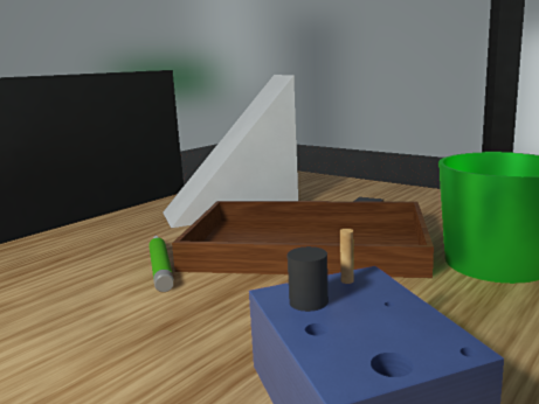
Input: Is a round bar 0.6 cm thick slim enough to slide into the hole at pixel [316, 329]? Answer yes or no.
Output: yes
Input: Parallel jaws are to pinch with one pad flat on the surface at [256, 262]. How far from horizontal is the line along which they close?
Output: 0 degrees
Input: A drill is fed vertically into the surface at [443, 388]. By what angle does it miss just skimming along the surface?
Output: 0 degrees
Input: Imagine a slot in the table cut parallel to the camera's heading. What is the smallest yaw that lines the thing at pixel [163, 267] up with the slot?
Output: 15 degrees
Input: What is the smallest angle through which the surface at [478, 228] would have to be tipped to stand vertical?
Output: 6 degrees
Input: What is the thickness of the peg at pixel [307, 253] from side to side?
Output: 2.0 cm
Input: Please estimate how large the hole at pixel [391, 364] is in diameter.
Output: 1.7 cm
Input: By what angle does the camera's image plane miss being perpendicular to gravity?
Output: 74 degrees
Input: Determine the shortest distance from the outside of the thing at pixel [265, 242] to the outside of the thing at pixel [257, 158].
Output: 1.0 cm
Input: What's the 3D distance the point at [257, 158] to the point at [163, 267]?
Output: 20.0 cm
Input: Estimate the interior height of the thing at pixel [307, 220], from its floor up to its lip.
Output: 2.1 cm
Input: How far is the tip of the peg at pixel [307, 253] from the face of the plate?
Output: 2.7 cm
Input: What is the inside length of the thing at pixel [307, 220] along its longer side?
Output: 20.2 cm
